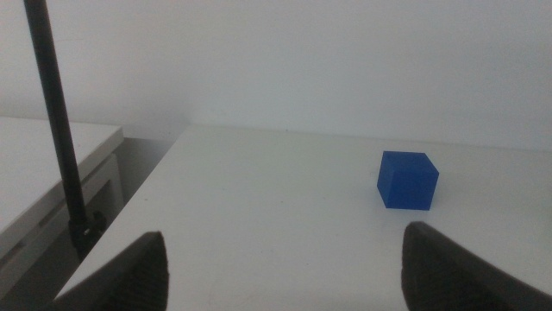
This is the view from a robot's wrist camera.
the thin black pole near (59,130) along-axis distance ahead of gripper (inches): 12.7
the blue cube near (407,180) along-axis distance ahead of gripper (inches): 12.0
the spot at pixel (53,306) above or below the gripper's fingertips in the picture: below
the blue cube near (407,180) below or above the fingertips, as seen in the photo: above
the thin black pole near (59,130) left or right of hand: left
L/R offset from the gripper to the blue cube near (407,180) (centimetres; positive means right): +14.6
